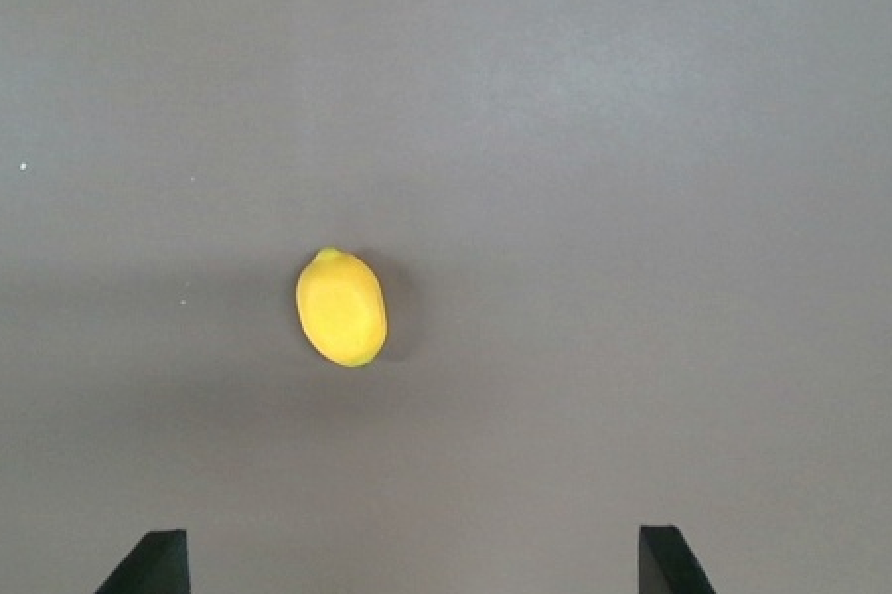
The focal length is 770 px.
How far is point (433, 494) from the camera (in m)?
0.63
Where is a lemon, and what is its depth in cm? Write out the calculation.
Position in the image: (338, 289)
Endpoints: (331, 248), (350, 365)
Size in pixels = sqrt((350 - 331)^2 + (365 - 248)^2) = 119 px
Physical size: about 8.7 cm
Distance = focal length * physical size / size in pixels = 770 * 8.7 / 119 = 56.3 cm
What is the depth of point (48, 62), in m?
0.58
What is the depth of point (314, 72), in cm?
57.8
